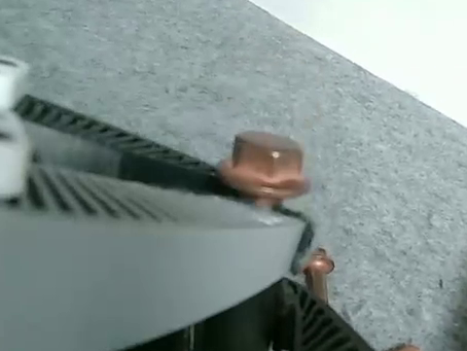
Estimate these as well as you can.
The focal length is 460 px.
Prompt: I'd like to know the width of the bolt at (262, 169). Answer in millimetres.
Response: 18 millimetres or so.

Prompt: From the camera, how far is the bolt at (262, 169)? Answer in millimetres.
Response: Close to 94 millimetres.

